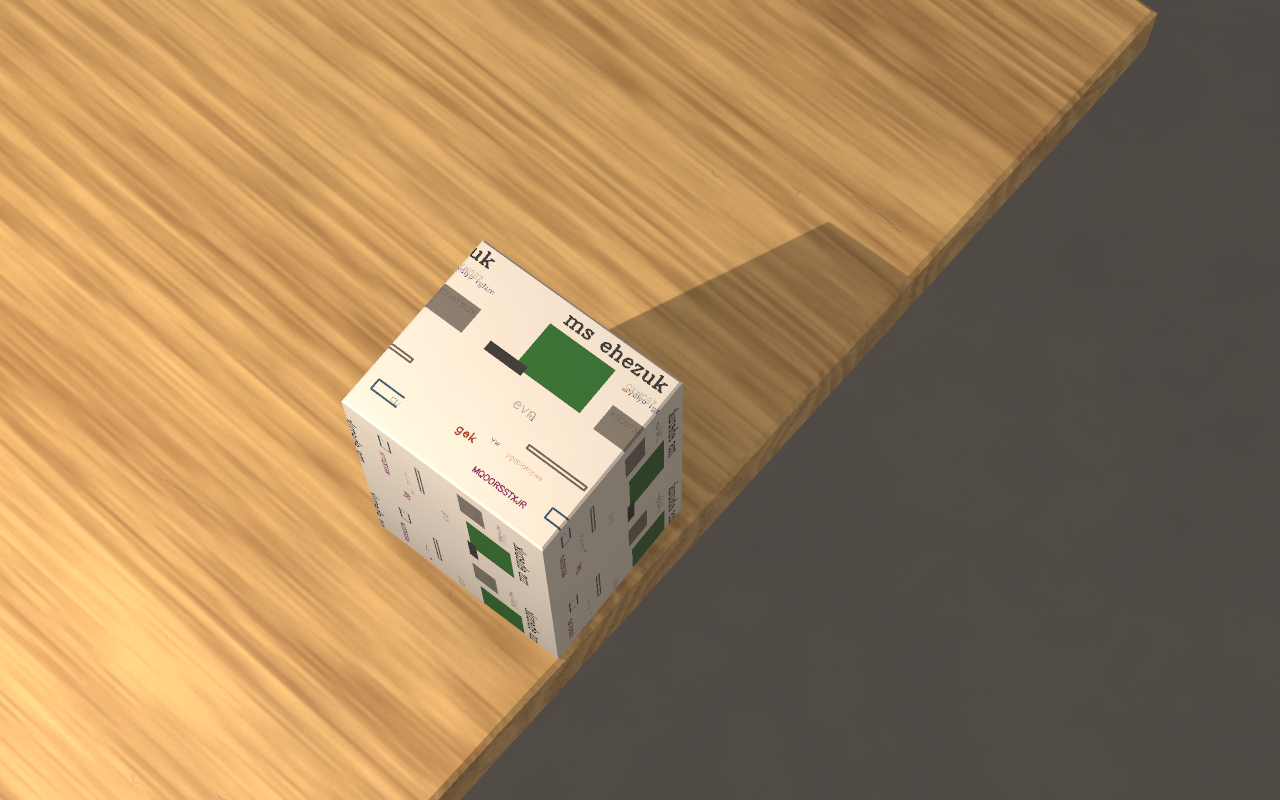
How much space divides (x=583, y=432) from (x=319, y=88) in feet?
0.769

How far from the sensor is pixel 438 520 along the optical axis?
821mm

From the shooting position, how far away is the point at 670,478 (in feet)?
2.773

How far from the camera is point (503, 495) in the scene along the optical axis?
2.517ft

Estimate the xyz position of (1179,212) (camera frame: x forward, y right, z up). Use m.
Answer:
(1.740, 0.358, 0.124)

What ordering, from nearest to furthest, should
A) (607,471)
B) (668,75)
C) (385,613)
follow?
(607,471)
(385,613)
(668,75)

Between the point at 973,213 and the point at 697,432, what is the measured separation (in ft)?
0.423

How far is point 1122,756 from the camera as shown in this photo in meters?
1.606

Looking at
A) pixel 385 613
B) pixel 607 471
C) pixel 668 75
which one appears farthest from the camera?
pixel 668 75

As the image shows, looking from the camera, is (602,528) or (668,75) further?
(668,75)

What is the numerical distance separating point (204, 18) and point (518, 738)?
74.7 cm

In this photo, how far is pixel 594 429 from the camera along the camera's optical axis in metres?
0.774

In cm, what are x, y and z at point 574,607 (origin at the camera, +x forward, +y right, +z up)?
(84.2, -2.1, -6.7)

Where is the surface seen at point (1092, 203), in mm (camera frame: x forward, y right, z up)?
(1743, 301, 131)

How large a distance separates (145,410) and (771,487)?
812mm

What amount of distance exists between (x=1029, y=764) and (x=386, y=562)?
810 mm

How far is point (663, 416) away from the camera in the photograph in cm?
78.6

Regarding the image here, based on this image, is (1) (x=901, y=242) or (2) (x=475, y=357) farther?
(1) (x=901, y=242)

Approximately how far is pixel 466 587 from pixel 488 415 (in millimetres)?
115

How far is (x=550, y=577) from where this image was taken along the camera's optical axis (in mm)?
789

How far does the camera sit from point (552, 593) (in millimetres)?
804

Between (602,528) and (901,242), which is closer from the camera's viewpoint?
(602,528)

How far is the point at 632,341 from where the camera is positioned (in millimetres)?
910
